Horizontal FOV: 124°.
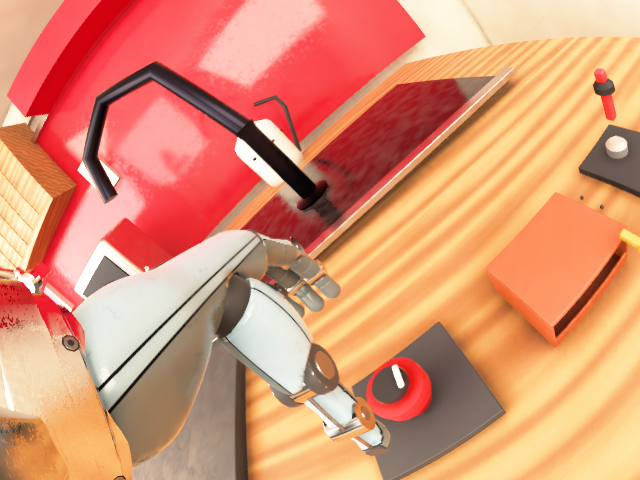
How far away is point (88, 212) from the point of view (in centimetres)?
145.9

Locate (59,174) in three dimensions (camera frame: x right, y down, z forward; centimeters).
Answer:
(-157.3, -39.6, 126.9)

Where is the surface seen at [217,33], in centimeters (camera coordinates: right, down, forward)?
(-53.6, -107.9, 122.1)

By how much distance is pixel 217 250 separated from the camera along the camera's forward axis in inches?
4.32

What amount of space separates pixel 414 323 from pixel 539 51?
702 millimetres

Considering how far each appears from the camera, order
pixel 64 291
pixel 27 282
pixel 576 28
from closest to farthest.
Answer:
1. pixel 27 282
2. pixel 576 28
3. pixel 64 291

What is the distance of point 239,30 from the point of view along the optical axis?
123.8 centimetres

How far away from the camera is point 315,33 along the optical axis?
131.4 cm

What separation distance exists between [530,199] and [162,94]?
165.9 cm

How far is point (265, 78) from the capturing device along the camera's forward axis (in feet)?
4.524

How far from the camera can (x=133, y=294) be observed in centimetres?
6.2

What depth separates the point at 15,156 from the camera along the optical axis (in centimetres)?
97.6

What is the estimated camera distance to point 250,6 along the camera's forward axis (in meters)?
1.187

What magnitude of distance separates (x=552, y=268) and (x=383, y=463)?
0.220 meters

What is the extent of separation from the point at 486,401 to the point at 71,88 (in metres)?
2.101

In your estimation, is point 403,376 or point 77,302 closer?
point 403,376

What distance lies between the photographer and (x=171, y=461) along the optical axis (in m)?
0.395

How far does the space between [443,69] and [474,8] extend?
4.332ft

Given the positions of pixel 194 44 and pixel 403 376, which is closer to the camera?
pixel 403 376

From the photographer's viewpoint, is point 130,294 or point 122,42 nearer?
point 130,294

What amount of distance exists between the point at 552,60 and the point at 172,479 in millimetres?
1107

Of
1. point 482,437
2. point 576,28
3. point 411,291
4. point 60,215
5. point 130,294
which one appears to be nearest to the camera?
point 130,294

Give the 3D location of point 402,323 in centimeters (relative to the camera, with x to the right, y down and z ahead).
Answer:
(9.6, 9.8, 32.8)
